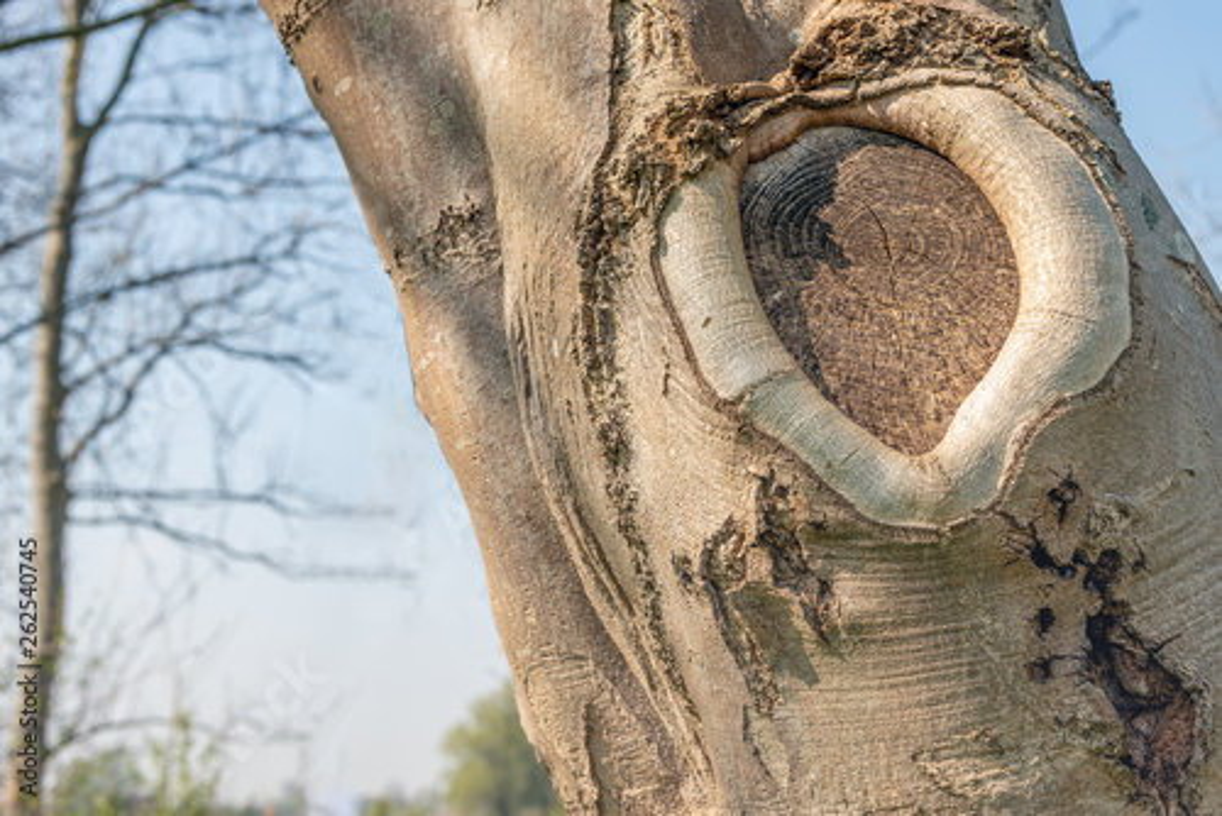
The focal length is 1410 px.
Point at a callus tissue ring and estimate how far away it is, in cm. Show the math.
Pixel: (1027, 355)
Opposite edges: (695, 345), (1125, 262)
Size in the image = sqrt((1125 - 695)^2 + (345 - 262)^2) = 438 px
True size ≈ 21.6 cm
Distance = focal length * true size / size in the image = 1410 * 21.6 / 438 = 69.5 cm
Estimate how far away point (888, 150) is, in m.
0.755
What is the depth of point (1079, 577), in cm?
68.2
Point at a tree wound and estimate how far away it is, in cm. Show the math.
Pixel: (881, 277)
Opposite edges: (805, 135), (954, 414)
Size in the image = sqrt((954 - 805)^2 + (414 - 135)^2) = 316 px
True size ≈ 16.3 cm
Distance = focal length * true size / size in the image = 1410 * 16.3 / 316 = 72.7 cm
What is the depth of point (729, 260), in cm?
71.4
